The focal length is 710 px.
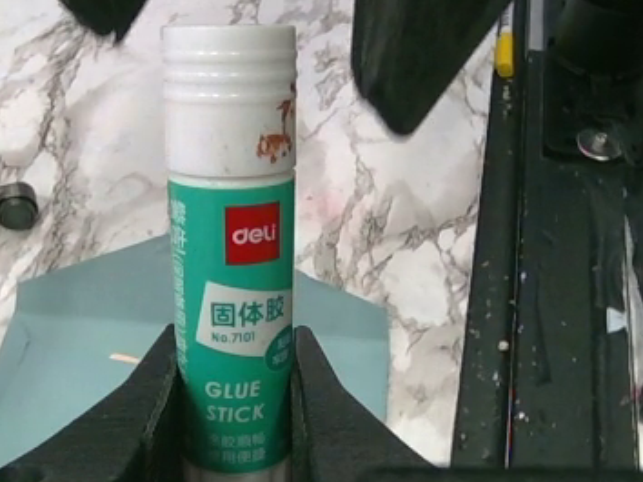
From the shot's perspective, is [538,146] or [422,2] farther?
[538,146]

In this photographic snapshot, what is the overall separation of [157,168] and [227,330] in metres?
0.39

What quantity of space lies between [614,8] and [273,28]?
0.44m

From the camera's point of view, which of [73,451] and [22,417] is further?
[22,417]

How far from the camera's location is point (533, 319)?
410 millimetres

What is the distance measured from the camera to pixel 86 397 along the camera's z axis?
378 mm

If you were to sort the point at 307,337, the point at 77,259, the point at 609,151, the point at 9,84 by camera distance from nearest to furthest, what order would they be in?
the point at 307,337 → the point at 77,259 → the point at 609,151 → the point at 9,84

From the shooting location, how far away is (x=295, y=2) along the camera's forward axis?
1.923 ft

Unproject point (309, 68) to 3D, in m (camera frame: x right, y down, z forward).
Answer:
(-0.009, -0.129, 0.537)

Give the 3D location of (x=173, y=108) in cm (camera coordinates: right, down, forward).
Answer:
(-2.1, -1.9, 10.2)

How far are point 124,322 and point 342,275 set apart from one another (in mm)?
131

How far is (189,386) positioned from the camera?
11.1cm

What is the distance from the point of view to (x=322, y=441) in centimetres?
8.8

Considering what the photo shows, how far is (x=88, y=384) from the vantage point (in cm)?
38.3

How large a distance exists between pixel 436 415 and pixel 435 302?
6.9 cm

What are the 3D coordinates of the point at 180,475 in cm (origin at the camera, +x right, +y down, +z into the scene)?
(-1.5, 2.5, 7.4)

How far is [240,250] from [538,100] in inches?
17.86

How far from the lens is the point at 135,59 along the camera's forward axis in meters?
0.55

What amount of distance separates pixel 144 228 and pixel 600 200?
11.33 inches

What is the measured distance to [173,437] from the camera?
3.44 inches

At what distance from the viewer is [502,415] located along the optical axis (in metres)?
0.38

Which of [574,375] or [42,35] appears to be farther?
[42,35]

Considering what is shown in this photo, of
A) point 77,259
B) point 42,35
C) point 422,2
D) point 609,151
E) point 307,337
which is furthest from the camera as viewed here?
point 42,35
